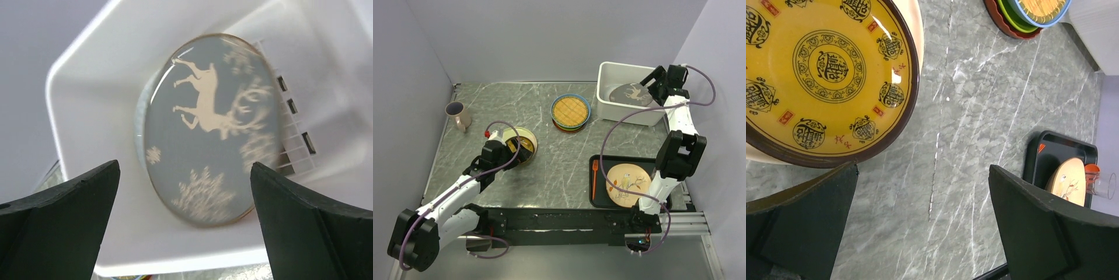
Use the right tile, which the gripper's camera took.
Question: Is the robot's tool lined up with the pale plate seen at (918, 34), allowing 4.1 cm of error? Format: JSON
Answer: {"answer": true}

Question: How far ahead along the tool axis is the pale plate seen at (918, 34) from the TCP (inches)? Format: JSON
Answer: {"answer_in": 5.5}

